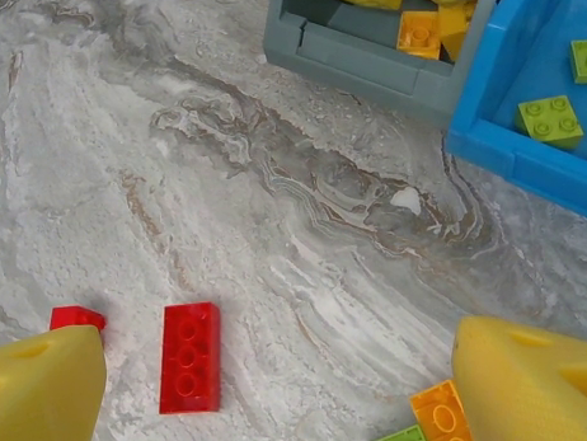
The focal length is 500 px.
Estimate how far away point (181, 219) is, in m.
0.377
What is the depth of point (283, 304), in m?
0.329
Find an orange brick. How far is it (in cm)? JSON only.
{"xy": [441, 417], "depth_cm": 25.9}
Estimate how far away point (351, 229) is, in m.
0.343
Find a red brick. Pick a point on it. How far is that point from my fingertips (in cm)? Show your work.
Where the fingertips would meet: pixel (278, 344), depth ≈ 9.3 cm
Red brick: pixel (189, 356), depth ≈ 30.7 cm
Forward = object depth − fingertip depth = 30.7 − 9.3 = 21.4 cm
Right of the fingertips ≈ -5.2 cm
Down from the fingertips ≈ 8.8 cm
Distance = √(forward² + right² + down²) = √(21.4² + (-5.2)² + 8.8²) = 23.7 cm
